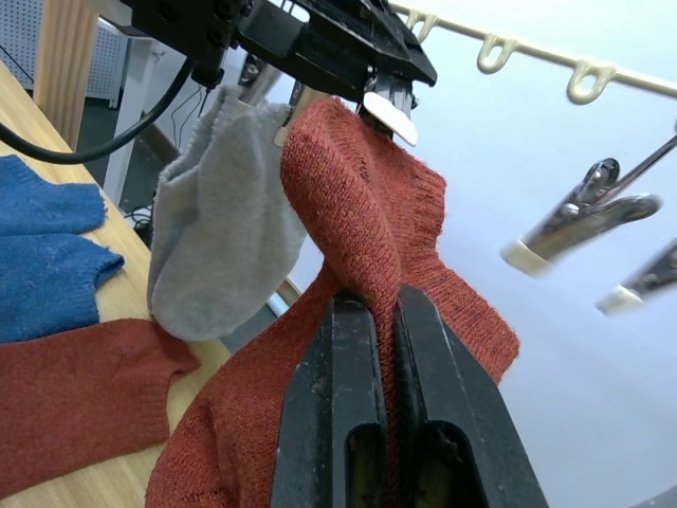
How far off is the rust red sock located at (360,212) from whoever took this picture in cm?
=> About 8.8 cm.
